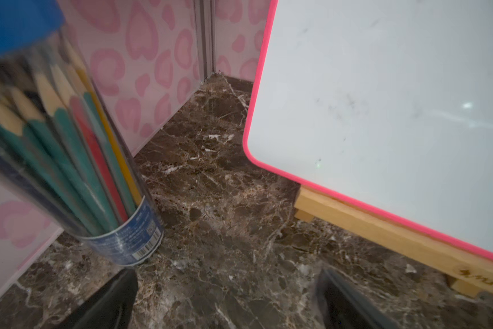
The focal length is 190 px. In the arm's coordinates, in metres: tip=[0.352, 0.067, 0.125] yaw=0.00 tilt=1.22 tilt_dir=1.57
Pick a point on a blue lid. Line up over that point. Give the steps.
Blue lid: pixel (7, 26)
Spot straight below the gripper: (225, 316)
Error right in the image ≈ -0.075 m
Error up in the image ≈ 0.051 m
Image right, in the arm's axes = (cos(yaw), sin(yaw)) = (cos(0.00), sin(0.00)) = (1.000, 0.000)
Image up, in the arm's axes = (-sin(yaw), cos(yaw)) = (0.000, 1.000)
Move = error right · image right + error up · image up = -0.075 · (1.000, 0.000) + 0.051 · (0.000, 1.000) = (-0.075, 0.051) m
Target = tip + move = (0.352, 0.067) + (-0.075, 0.051) = (0.277, 0.118) m
Distance to move = √((-0.075)² + 0.051²) = 0.091 m
Lined up already (within 0.02 m)? 0.091 ≥ 0.02, so no
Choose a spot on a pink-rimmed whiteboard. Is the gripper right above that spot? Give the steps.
Pink-rimmed whiteboard: pixel (388, 103)
Spot straight below the gripper: (225, 316)
Error right in the image ≈ 0.123 m
Error up in the image ≈ 0.106 m
Image right, in the arm's axes = (cos(yaw), sin(yaw)) = (cos(0.00), sin(0.00)) = (1.000, 0.000)
Image up, in the arm's axes = (-sin(yaw), cos(yaw)) = (0.000, 1.000)
Move = error right · image right + error up · image up = 0.123 · (1.000, 0.000) + 0.106 · (0.000, 1.000) = (0.123, 0.106) m
Target = tip + move = (0.352, 0.067) + (0.123, 0.106) = (0.475, 0.173) m
Distance to move = √(0.123² + 0.106²) = 0.162 m
Lined up (within 0.02 m)? 0.162 ≥ 0.02, so no
